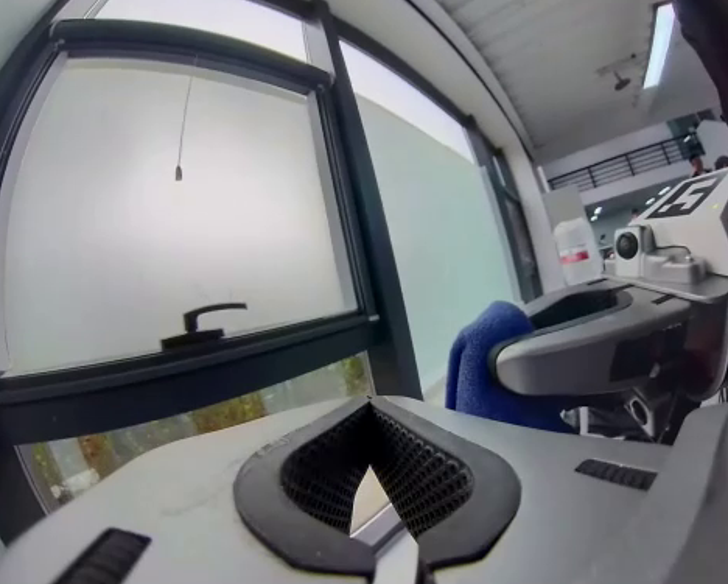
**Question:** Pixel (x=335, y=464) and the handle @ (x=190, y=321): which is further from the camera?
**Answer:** The handle @ (x=190, y=321) is further.

